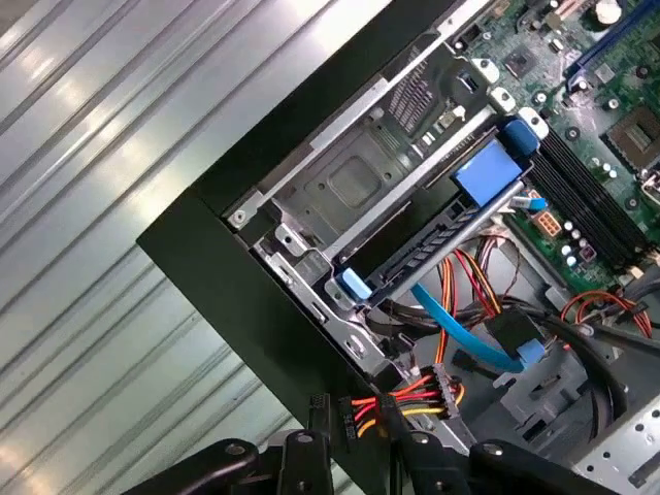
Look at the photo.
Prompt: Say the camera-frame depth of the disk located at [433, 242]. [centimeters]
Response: 20.5 cm

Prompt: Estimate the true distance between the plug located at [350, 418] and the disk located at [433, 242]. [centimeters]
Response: 9.3 cm

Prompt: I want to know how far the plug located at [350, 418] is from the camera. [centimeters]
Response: 17.3 cm

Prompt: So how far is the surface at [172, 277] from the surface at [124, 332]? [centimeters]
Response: 22.1 cm

